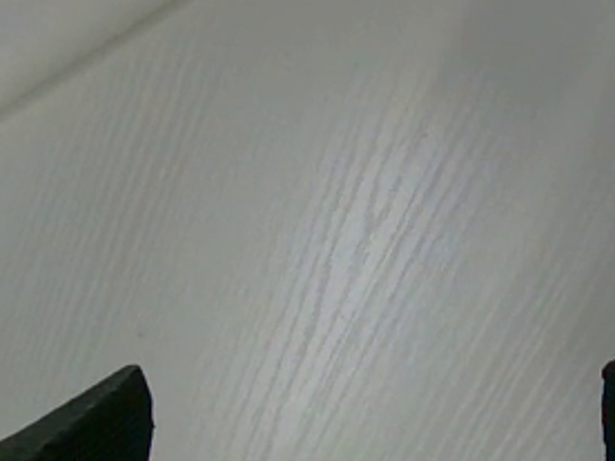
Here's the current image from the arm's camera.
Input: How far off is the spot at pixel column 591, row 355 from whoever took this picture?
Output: Approximately 23.3 centimetres.
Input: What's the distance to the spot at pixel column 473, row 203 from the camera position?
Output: I'd say 24.7 centimetres.
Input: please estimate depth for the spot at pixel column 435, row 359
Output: Around 25.3 centimetres.
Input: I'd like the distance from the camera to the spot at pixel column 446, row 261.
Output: That's 25.1 centimetres.
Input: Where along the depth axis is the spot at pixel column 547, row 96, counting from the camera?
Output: Depth: 23.6 centimetres.
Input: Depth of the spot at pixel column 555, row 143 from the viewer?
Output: The spot at pixel column 555, row 143 sits about 23.5 centimetres away.
